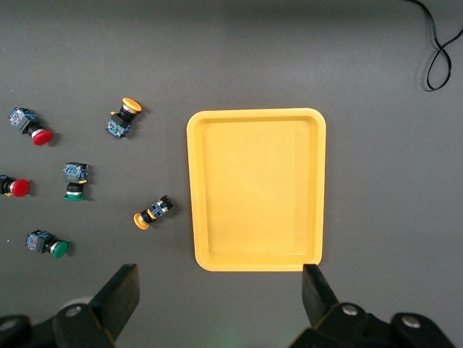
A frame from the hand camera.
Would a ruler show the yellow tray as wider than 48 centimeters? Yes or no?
No.
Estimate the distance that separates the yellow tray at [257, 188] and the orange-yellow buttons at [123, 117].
I'd say 30.1 centimeters.
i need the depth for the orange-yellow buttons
54.7 centimeters.
